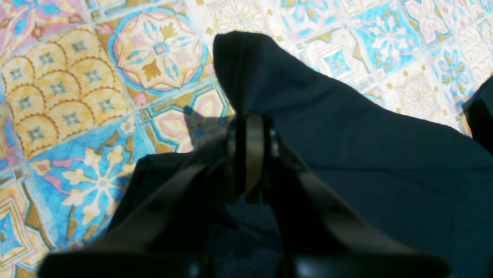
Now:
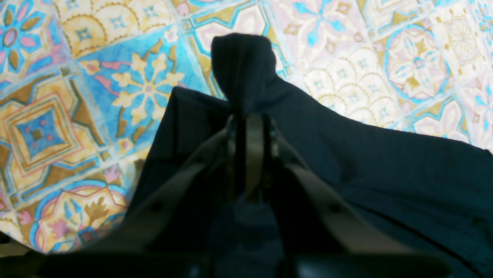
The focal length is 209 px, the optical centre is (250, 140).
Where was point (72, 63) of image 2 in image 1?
[24, 165]
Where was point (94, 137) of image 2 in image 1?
[44, 241]
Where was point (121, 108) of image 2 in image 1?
[72, 207]
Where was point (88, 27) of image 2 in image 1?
[40, 126]
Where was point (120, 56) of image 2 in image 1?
[72, 153]
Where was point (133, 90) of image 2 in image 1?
[86, 187]
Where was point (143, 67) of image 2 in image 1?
[97, 161]
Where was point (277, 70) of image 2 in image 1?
hidden
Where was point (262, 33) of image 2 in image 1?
[221, 115]
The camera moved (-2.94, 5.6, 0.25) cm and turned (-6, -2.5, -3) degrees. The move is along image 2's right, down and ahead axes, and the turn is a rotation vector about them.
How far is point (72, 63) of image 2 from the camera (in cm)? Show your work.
Match in image 1: (24, 165)
Lens distortion: small
Without the rotation = (24, 165) rotated by (6, 2.5, 3) degrees = (43, 131)
Disparity in y = 131 - 63 = 68 px
Pixels from centre = 131 - 140 = -9 px
Depth = (focal length * move down - pixels from centre * move ahead) / disparity = (209 * 5.6 - (-9) * 0.25) / 68 = (1170.4 - (-2.25)) / 68 = 1172.65 / 68 = 17.2 cm
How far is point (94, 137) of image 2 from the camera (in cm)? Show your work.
Match in image 1: (44, 241)
Lens distortion: small
Without the rotation = (44, 241) rotated by (6, 2.5, 3) degrees = (65, 202)
Disparity in y = 202 - 137 = 65 px
Pixels from centre = 202 - 140 = 62 px
Depth = (focal length * move down - pixels from centre * move ahead) / disparity = (209 * 5.6 - 62 * 0.25) / 65 = (1170.4 - 15.5) / 65 = 1154.9 / 65 = 17.8 cm
